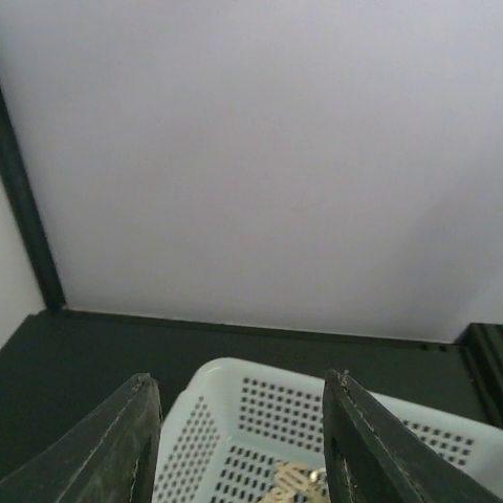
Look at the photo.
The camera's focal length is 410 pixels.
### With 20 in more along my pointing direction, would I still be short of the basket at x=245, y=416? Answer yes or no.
No

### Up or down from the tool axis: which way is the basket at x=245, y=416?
Down

